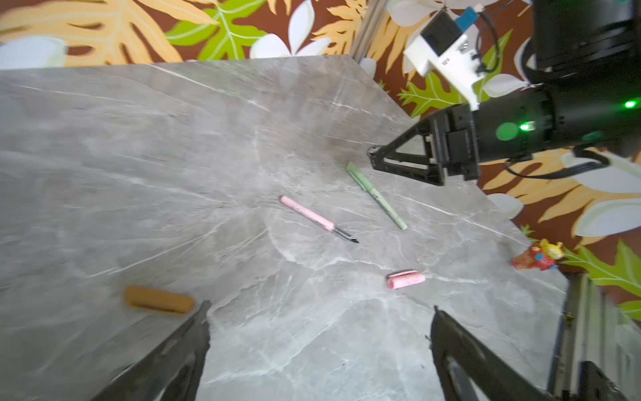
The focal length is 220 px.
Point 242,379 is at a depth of 20.5 centimeters.
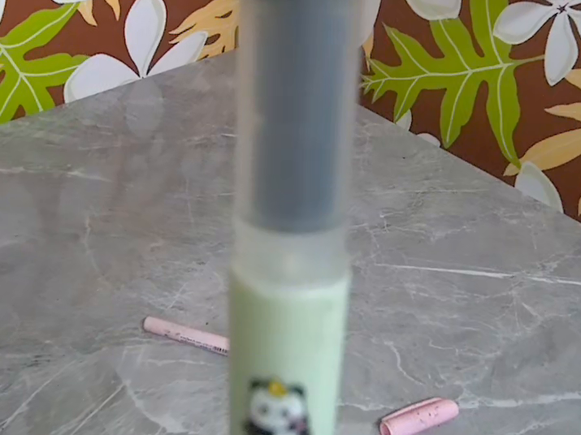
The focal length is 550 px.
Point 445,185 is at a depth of 61.7 centimeters.
